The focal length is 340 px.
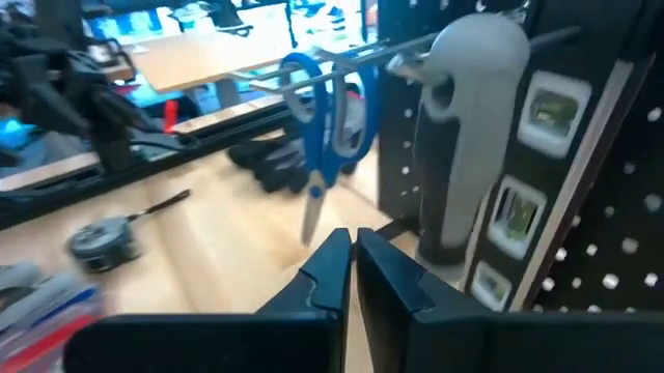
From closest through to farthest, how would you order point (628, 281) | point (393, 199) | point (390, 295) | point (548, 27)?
point (390, 295) → point (548, 27) → point (628, 281) → point (393, 199)

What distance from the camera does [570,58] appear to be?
0.442ft

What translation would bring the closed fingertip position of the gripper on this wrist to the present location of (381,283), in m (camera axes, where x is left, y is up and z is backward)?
(0.000, -0.003, 0.037)

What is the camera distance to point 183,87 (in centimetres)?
148.3

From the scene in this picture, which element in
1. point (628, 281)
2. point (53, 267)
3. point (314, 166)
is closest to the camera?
point (628, 281)

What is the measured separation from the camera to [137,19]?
314.4 cm

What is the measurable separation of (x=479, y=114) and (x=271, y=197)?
343 millimetres

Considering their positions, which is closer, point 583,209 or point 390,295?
point 390,295

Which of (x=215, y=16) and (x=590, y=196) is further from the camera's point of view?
(x=215, y=16)

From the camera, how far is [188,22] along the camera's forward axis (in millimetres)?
3315

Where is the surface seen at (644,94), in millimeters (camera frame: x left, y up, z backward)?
(-128, 36, -136)

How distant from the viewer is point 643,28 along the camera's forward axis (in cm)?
11.5

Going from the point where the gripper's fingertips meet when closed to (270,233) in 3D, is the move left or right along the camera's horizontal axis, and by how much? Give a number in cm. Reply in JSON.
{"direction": "left", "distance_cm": 7.6}

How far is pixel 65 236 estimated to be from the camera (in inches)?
15.77

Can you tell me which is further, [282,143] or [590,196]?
[282,143]

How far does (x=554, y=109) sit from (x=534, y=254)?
2.88 inches

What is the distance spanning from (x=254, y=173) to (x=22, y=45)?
9.98 inches

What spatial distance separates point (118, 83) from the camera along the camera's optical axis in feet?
5.199

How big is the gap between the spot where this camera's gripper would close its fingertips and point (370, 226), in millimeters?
256

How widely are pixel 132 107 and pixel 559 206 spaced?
1.673ft

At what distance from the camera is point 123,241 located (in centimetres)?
34.4

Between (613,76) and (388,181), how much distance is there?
0.201 metres

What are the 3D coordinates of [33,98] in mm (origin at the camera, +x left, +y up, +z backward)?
(246, 71, -277)

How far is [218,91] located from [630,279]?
1842 mm

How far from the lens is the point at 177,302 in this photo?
11.95 inches

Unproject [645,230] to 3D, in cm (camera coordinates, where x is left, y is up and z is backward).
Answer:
(-14.6, -2.2, -15.5)

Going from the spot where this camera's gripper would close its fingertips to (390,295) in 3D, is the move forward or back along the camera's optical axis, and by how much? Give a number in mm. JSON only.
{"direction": "back", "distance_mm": 43}
